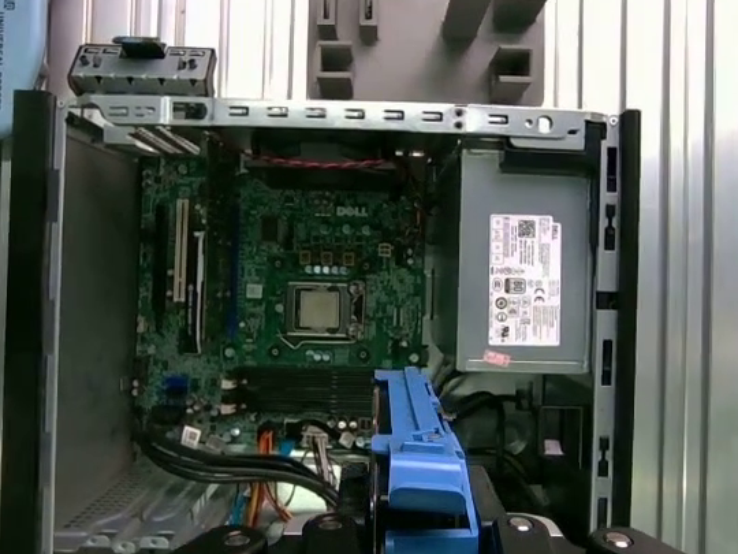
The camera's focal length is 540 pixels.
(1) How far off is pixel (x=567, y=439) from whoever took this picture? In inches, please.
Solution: 12.5
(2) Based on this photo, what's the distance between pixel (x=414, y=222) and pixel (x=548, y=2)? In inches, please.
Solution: 9.3
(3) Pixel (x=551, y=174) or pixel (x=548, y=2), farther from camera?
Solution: pixel (x=548, y=2)
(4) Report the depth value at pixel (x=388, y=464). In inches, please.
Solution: 5.6
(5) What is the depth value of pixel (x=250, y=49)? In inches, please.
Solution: 18.8
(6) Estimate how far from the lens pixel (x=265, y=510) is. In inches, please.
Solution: 18.2
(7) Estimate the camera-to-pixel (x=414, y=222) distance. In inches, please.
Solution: 18.2
